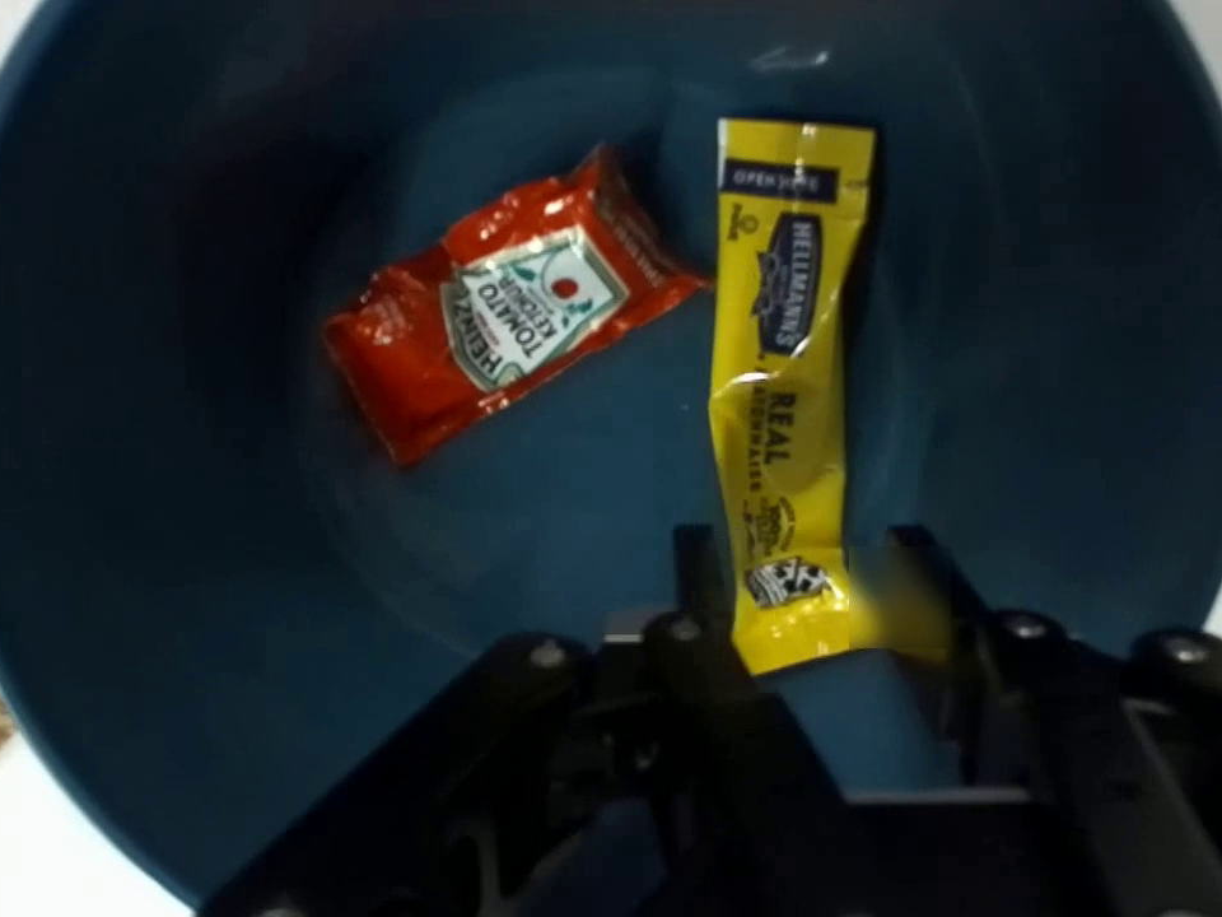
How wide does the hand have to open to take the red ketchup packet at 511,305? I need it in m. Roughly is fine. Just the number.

0.03

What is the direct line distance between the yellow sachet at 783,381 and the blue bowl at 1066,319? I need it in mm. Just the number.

50

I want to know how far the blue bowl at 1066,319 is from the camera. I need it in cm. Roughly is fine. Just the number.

16

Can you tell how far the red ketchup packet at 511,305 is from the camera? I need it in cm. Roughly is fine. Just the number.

17

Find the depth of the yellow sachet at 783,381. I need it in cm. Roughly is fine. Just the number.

18

